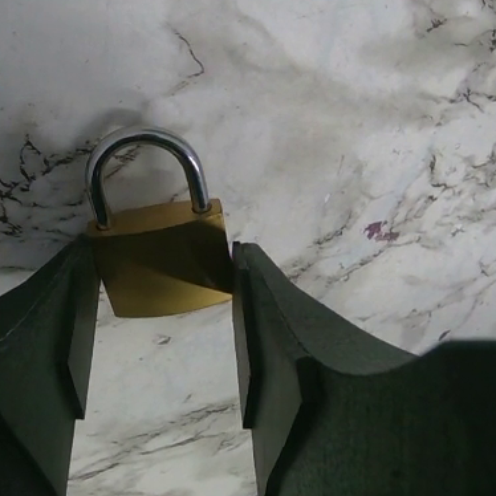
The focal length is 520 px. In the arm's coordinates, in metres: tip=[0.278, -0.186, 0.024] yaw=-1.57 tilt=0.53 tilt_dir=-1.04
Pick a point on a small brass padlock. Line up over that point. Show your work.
Small brass padlock: at (162, 255)
Spot straight below the gripper: (165, 254)
Offset right in the picture ≈ -0.003 m
Offset up in the picture ≈ 0.004 m
Picture right, in the arm's axes = (cos(yaw), sin(yaw)) = (cos(-1.57), sin(-1.57)) = (0.001, -1.000)
Picture up, in the arm's axes = (-sin(yaw), cos(yaw)) = (1.000, 0.001)
Move = offset right × picture right + offset up × picture up = -0.003 × (0.001, -1.000) + 0.004 × (1.000, 0.001) = (0.004, 0.003) m
Target = tip + move = (0.278, -0.186) + (0.004, 0.003) = (0.282, -0.183) m
Length of the move = √(0.004² + 0.003²) = 0.005 m
Already lined up (within 0.02 m)? 0.005 < 0.02, so yes
